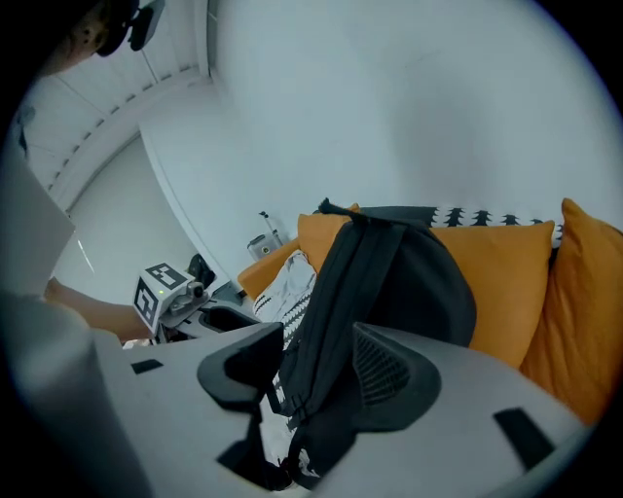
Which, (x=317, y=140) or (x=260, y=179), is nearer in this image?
(x=317, y=140)

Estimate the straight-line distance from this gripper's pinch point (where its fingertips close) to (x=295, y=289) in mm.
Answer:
622

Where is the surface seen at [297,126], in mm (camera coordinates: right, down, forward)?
(-82, -658, 659)

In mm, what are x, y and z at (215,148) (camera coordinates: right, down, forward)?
(-1127, -1171, 1332)

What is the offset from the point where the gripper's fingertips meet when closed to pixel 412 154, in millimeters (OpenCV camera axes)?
(290, -323, 222)

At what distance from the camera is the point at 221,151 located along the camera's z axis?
4.495 feet

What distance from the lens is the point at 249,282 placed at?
2.997ft

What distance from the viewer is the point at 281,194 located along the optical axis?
4.434 ft

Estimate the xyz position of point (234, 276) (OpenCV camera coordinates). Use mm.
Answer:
(-1014, 361, 1759)

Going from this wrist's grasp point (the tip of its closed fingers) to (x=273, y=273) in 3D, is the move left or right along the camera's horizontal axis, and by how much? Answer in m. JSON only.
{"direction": "left", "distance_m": 0.256}

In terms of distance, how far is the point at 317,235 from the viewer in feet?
2.14

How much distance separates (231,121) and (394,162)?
6.513 ft

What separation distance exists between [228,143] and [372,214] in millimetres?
1851

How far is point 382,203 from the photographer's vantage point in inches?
20.59

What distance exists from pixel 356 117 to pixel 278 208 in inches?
52.90

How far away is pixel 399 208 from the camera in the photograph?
44.7 centimetres

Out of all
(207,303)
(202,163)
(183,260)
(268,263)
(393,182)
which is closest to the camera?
(207,303)

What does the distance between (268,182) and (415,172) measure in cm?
148.2

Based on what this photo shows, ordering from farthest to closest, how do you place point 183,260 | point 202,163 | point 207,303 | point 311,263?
1. point 183,260
2. point 202,163
3. point 311,263
4. point 207,303

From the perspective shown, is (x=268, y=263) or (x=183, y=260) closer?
(x=268, y=263)

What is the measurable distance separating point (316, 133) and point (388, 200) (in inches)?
18.08

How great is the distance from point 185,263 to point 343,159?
2.24m

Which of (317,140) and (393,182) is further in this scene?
(317,140)

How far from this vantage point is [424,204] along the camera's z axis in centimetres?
37.4

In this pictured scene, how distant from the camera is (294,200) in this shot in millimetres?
1193

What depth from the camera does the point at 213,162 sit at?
1369mm

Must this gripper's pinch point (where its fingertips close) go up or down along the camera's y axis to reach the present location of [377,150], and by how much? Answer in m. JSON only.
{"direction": "up", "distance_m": 0.383}
